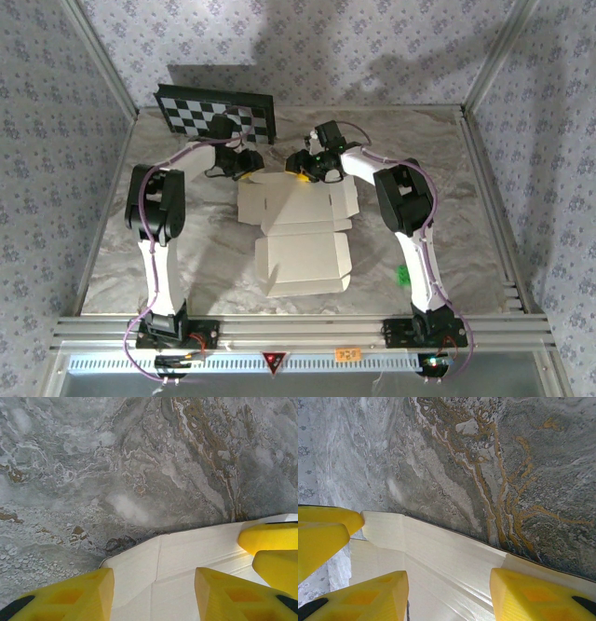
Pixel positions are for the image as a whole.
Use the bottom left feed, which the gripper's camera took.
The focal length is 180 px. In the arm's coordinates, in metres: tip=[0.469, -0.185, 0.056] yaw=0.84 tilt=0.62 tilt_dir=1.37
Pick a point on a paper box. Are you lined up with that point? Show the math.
Paper box: at (186, 555)
Where the gripper would land, going straight down: (127, 556)
Gap right in the picture ≈ 0.051 m
Gap up in the picture ≈ -0.011 m
Picture right, in the arm's axes = (cos(yaw), sin(yaw)) = (cos(0.84), sin(0.84)) = (0.667, 0.745)
Picture up, in the arm's axes = (-sin(yaw), cos(yaw)) = (-0.745, 0.667)
Move = gap right · picture right + gap up · picture up = 0.051 · (0.667, 0.745) + (-0.011) · (-0.745, 0.667) = (0.042, 0.031) m
Target = tip + move = (0.469, -0.185) + (0.042, 0.031) = (0.511, -0.154) m
Distance to move = √(0.042² + 0.031²) = 0.052 m
Lined up (within 0.02 m)? 0.052 ≥ 0.02, so no
